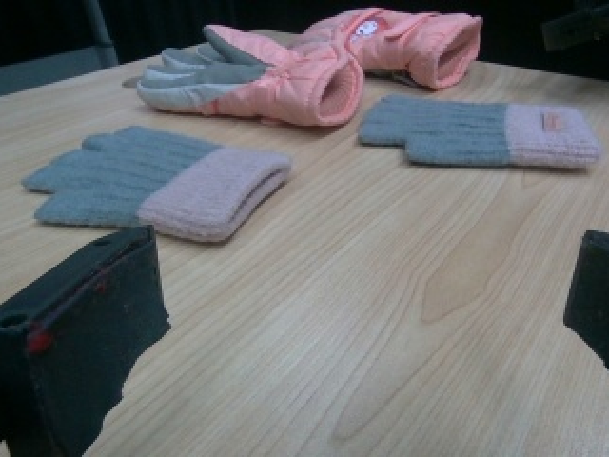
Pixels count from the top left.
* **closest to lens, pixel <387, 246> or pixel <373, 195>:** Pixel <387, 246>.
* **pixel <387, 376> range from camera:** 14.5 centimeters.
* **pixel <126, 117> → pixel <531, 421> length:** 36.4 centimeters.
* **pixel <509, 130> z-depth:** 27.4 centimeters.
* **shallower of pixel <531, 421> and pixel <387, 120>:** Pixel <531, 421>.
* **pixel <126, 117> range from camera:** 36.5 centimeters.
